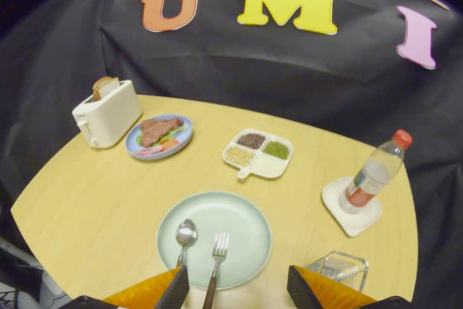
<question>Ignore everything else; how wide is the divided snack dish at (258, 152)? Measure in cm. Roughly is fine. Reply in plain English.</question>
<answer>The real-world width of the divided snack dish at (258, 152) is close to 16 cm.</answer>
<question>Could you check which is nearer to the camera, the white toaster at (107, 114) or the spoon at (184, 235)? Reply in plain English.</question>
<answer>Comparing the white toaster at (107, 114) with the spoon at (184, 235), the nearer to the camera is the spoon.</answer>
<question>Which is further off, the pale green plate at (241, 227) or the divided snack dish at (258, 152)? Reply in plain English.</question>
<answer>Between the pale green plate at (241, 227) and the divided snack dish at (258, 152), the one lying at greater depth is the divided snack dish.</answer>
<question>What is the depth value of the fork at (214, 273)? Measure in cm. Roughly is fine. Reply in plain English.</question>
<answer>The z-distance from the camera to the fork at (214, 273) is 29 cm.</answer>
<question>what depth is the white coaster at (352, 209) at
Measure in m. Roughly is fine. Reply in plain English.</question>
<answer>From where the picture was taken, the white coaster at (352, 209) is about 0.38 m away.</answer>
